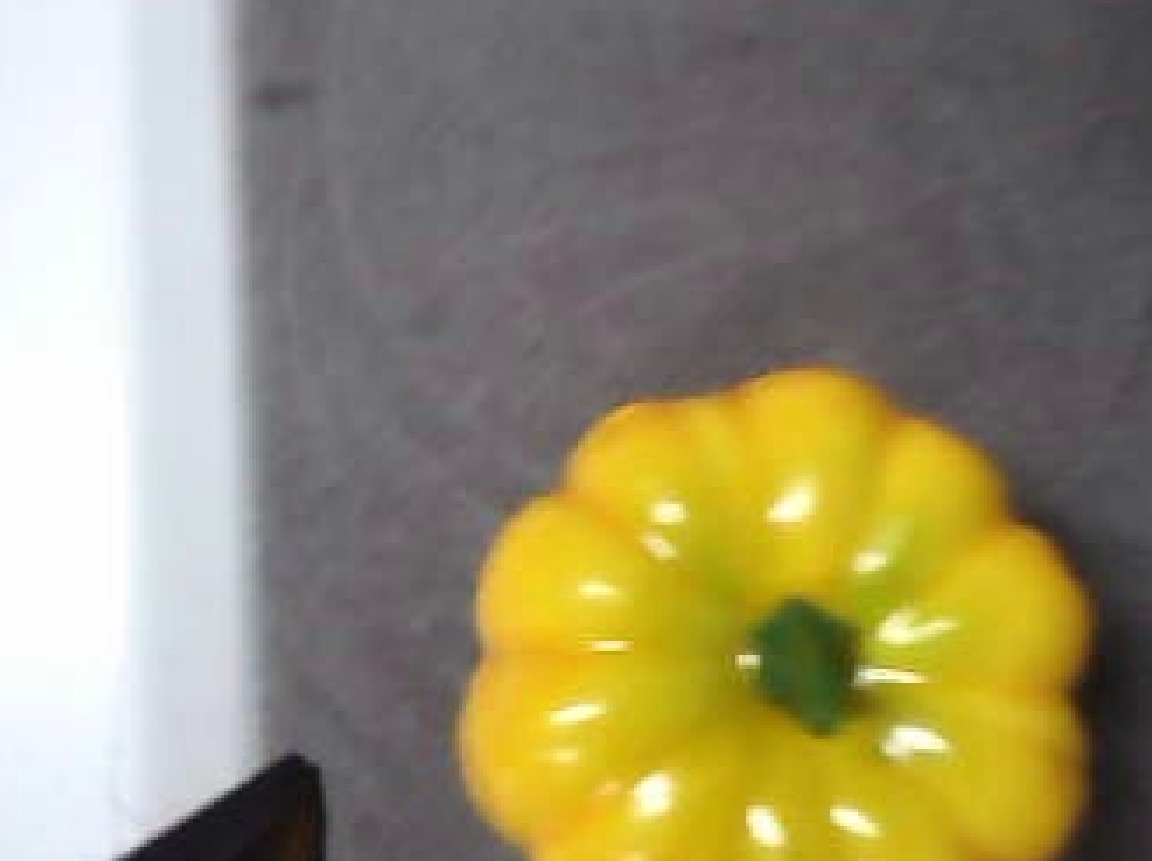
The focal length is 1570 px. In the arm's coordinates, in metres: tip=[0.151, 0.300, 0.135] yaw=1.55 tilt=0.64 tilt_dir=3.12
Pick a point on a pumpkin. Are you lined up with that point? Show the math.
Pumpkin: pixel (782, 687)
Spot straight below the gripper: (776, 822)
Offset right in the image ≈ 0.001 m
Offset up in the image ≈ 0.014 m
Image right, in the arm's axes = (cos(yaw), sin(yaw)) = (cos(1.55), sin(1.55)) = (0.021, 1.000)
Image up, in the arm's axes = (-sin(yaw), cos(yaw)) = (-1.000, 0.021)
Move = offset right * image right + offset up * image up = 0.001 * (0.021, 1.000) + 0.014 * (-1.000, 0.021) = (-0.014, 0.001) m
Target = tip + move = (0.151, 0.300) + (-0.014, 0.001) = (0.137, 0.301) m
Length of the move = sqrt((-0.014)^2 + 0.001^2) = 0.014 m
Lined up (within 0.02 m)? 0.014 < 0.02, so yes
